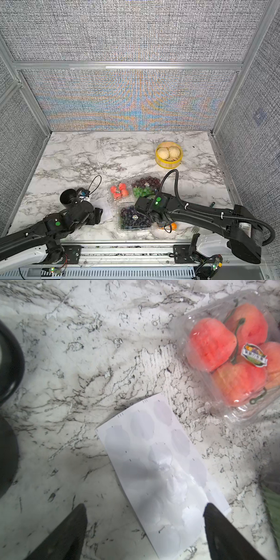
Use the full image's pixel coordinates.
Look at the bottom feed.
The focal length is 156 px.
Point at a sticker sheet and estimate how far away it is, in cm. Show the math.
Position in the image: (155, 464)
Edge pixels: (124, 410), (198, 539)
Size in pixels = sqrt((198 - 124)**2 + (539 - 410)**2) = 149 px
Real size ~ 11.8 cm
Distance = focal length * real size / size in pixels = 156 * 11.8 / 149 = 12.4 cm
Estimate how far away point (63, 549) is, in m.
0.068
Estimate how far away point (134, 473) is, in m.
0.125
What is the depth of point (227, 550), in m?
0.068
